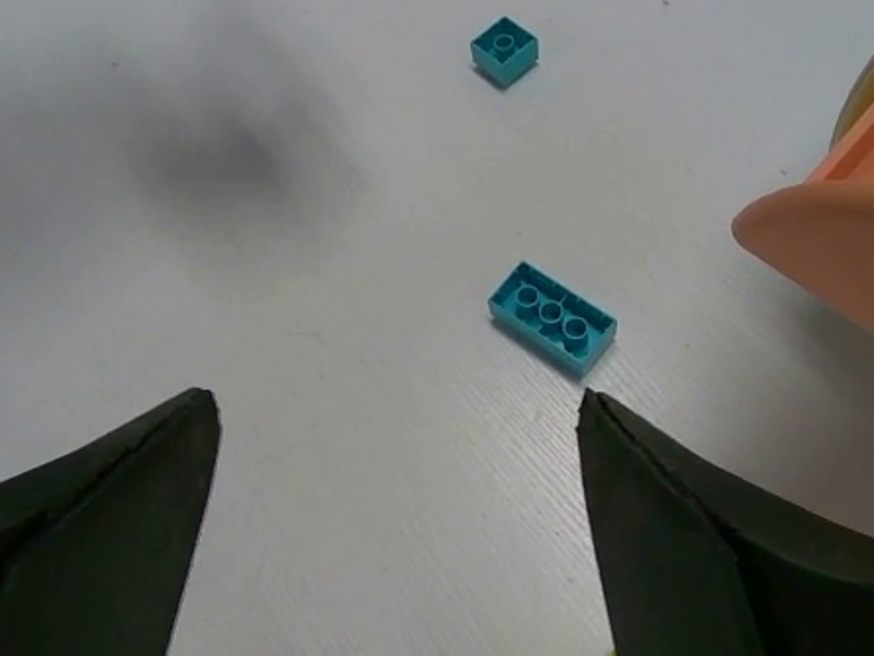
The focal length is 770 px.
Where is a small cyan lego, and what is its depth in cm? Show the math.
Position in the image: (504, 49)
Opposite edges: (483, 73), (526, 30)
Size in the image = sqrt((526 - 483)^2 + (73 - 30)^2) = 61 px
Physical size: about 4.0 cm
Distance = focal length * physical size / size in the image = 770 * 4.0 / 61 = 50.5 cm
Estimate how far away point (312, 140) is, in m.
0.522
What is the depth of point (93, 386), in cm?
47.2
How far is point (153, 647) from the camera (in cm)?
11.7
